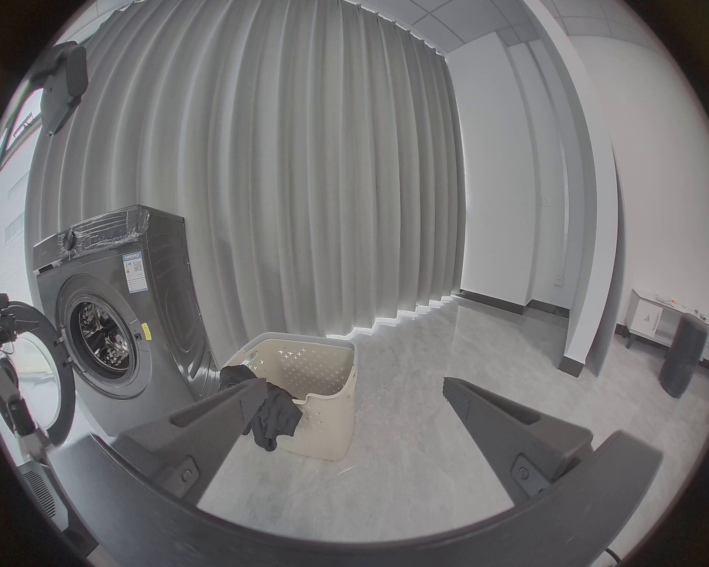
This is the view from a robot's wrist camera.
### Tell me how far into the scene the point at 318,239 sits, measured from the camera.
Roughly 1044 millimetres.

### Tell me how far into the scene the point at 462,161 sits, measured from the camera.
Roughly 1636 millimetres.

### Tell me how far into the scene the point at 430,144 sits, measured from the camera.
Roughly 1335 millimetres.

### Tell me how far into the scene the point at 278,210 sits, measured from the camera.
Roughly 897 millimetres.

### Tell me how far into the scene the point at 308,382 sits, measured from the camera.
Roughly 709 millimetres.

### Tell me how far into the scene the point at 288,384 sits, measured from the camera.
Roughly 733 millimetres.

